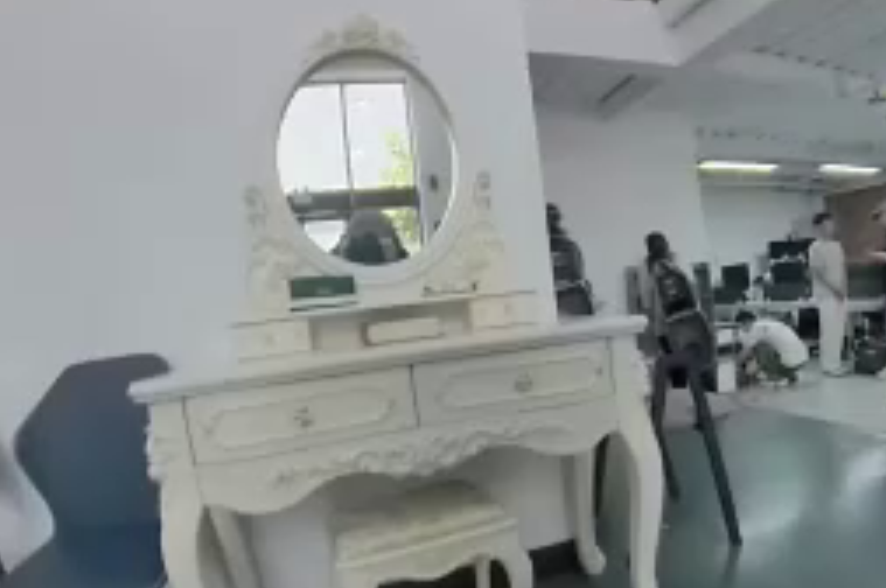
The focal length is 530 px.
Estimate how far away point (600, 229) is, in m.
3.627
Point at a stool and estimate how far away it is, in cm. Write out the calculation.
Location: (421, 533)
Endpoints: (332, 568), (518, 533)
Size in the image = sqrt((518 - 332)**2 + (568 - 533)**2) = 189 px
Real size ~ 33.7 cm
Distance from the camera = focal length * real size / size in the image = 530 * 33.7 / 189 = 94.5 cm
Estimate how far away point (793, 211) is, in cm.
459.3
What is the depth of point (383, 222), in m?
1.187
